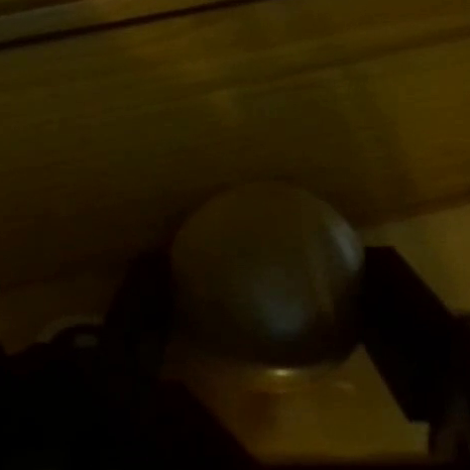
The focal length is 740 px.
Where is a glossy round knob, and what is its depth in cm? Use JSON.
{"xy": [265, 254], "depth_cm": 15.2}
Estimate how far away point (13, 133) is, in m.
0.185
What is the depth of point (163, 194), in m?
0.187
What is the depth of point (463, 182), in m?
0.197
